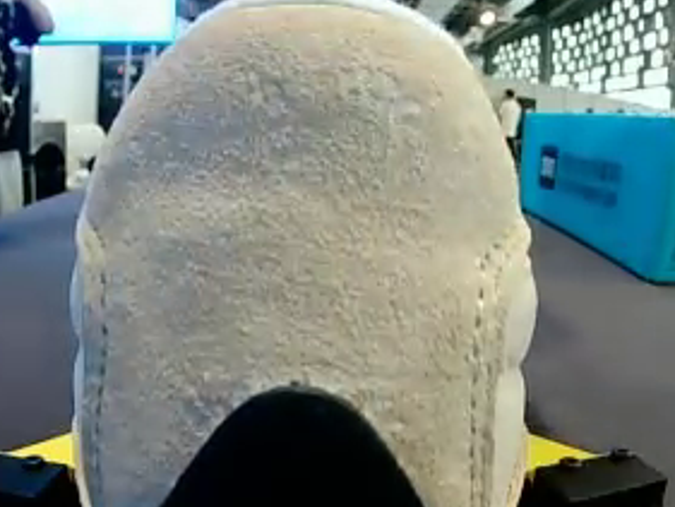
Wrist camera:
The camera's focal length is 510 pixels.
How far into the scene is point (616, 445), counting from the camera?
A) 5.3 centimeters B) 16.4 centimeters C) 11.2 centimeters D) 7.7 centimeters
B
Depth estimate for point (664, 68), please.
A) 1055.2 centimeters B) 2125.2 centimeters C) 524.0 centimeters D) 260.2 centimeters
C
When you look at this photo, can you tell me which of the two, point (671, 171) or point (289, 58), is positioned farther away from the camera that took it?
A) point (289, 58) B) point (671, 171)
B
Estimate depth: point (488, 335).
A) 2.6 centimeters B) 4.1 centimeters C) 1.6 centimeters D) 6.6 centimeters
D
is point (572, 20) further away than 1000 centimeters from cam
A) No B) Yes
A
